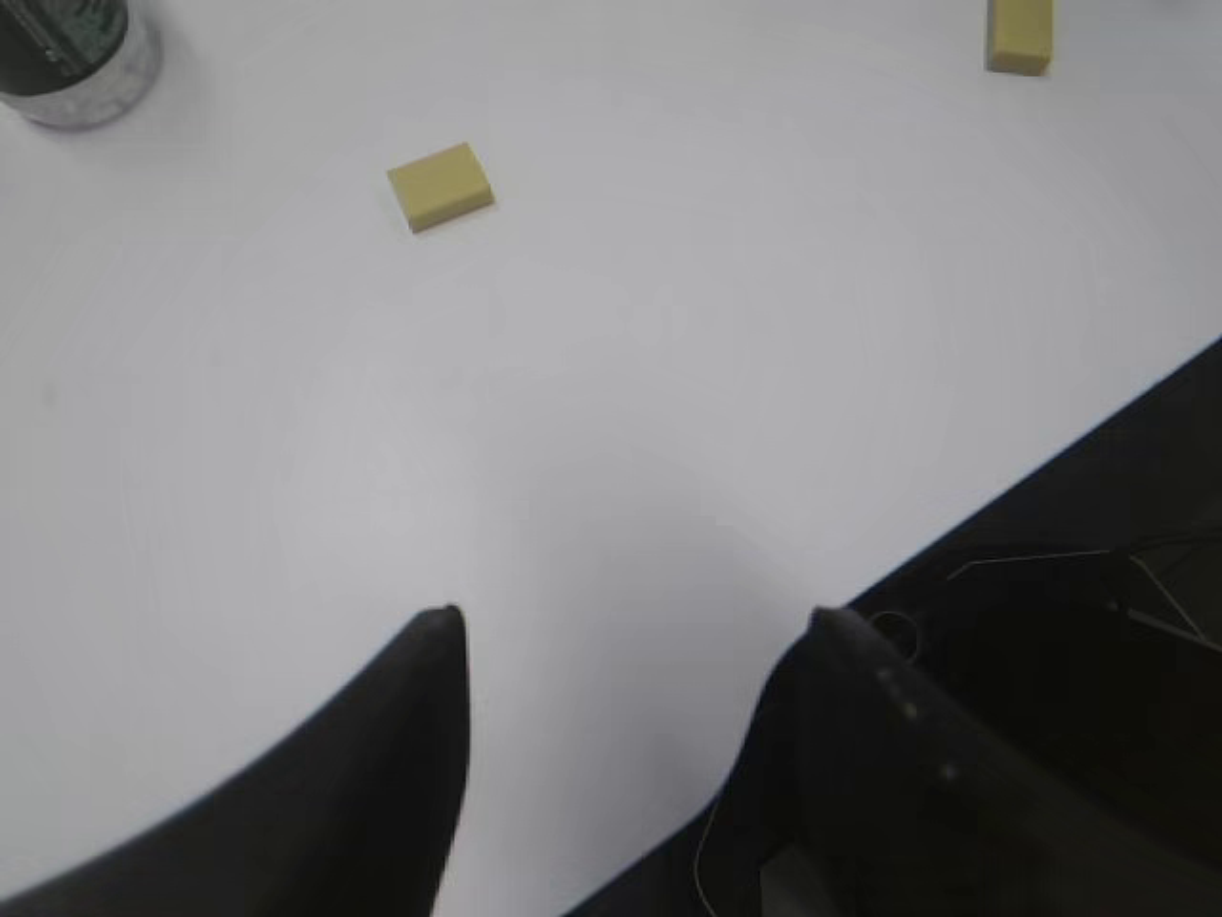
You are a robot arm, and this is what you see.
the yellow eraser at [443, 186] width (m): 0.03
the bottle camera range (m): 0.32
